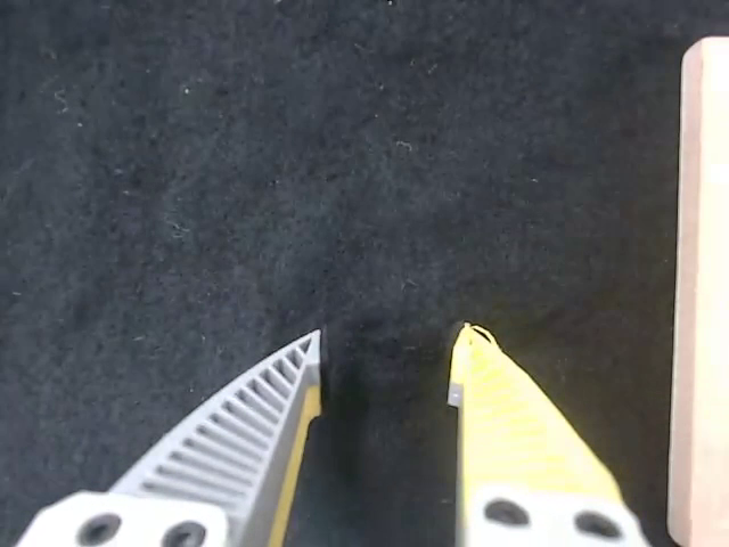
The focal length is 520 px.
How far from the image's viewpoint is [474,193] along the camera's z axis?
129 millimetres

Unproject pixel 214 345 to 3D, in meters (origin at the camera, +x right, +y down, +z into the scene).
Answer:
(-0.035, 0.020, 0.130)

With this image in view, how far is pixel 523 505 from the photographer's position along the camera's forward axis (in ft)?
0.238

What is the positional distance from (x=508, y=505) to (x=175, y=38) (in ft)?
0.428

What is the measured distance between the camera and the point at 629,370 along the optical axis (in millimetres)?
125

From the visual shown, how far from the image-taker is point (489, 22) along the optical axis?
0.131 meters

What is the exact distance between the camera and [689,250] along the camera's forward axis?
12.3 centimetres

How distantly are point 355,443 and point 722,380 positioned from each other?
3.44 inches

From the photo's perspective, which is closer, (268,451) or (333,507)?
(268,451)

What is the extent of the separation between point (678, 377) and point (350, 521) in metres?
0.086

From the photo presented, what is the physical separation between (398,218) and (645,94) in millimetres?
68

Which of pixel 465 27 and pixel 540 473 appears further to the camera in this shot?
pixel 465 27

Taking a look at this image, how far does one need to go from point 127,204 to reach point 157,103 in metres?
0.027

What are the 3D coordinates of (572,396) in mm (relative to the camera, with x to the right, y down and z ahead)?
(53, 31, 126)

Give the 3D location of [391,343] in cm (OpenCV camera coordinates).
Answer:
(1.0, 1.9, 12.8)

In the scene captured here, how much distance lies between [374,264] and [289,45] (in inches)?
2.38

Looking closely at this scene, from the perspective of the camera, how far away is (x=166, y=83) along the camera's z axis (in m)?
0.134

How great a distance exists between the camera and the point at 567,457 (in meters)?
0.084

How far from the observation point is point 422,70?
131 millimetres

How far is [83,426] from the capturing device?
0.131 m
